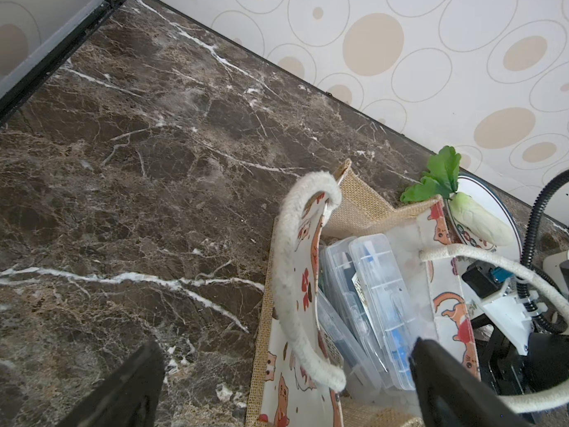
Seen from the hand camera, aiming at the canvas bag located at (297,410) calls for a shift down.
The fingertips would come level with the canvas bag after a forward move of 6.4 cm.
